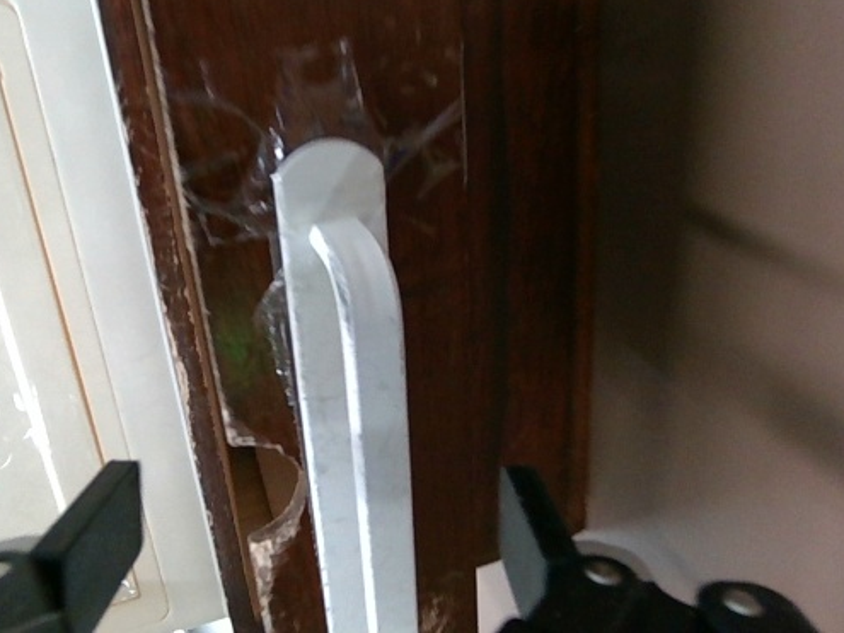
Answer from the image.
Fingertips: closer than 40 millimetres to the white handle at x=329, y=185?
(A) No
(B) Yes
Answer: (A) No
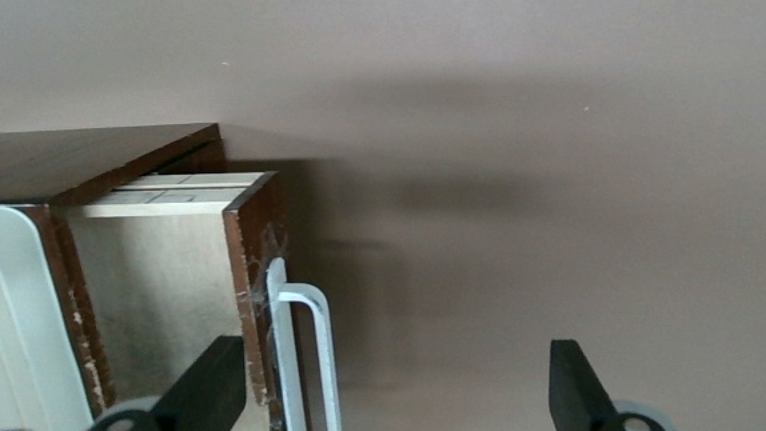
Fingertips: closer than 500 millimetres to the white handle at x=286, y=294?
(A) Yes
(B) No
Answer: (A) Yes
